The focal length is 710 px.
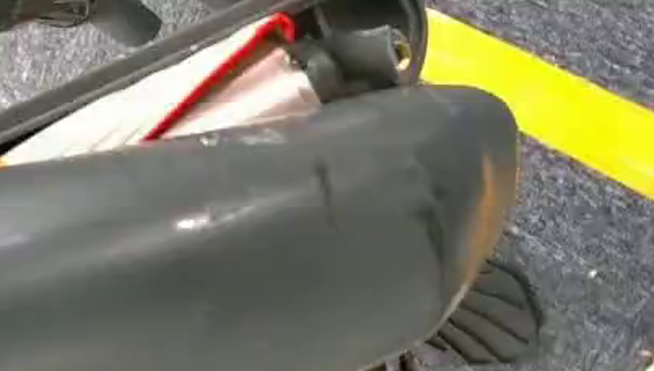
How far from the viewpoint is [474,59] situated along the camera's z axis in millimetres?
627

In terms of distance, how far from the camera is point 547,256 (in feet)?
2.042

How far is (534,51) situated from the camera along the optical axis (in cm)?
60.6

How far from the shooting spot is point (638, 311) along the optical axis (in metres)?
0.599

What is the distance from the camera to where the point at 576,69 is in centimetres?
59.4

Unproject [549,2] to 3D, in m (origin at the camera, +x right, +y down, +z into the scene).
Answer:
(0.177, -0.149, 0.596)

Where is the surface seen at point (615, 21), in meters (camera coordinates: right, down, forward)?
(0.221, -0.128, 0.578)

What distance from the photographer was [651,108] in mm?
576

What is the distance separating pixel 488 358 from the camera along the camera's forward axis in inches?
25.51

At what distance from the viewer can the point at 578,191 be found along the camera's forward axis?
60.6 cm

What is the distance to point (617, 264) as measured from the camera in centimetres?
60.1

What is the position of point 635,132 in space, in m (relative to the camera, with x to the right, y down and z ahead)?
(0.236, -0.042, 0.583)
